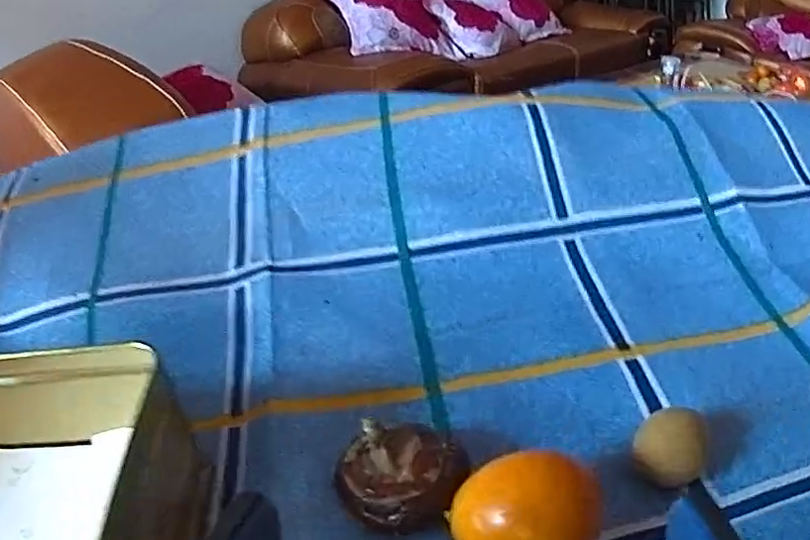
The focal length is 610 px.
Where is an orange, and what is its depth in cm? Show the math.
Position in the image: (525, 515)
Edge pixels: (449, 512), (601, 512)
Span in pixels = 601 - 449 = 152 px
True span ≈ 4.1 cm
Distance = focal length * true span / span in pixels = 610 * 4.1 / 152 = 16.5 cm
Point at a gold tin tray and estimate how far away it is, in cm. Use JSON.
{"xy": [68, 395], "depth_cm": 18.4}
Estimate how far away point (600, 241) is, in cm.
28.3
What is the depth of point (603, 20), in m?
2.933
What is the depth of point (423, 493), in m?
0.169
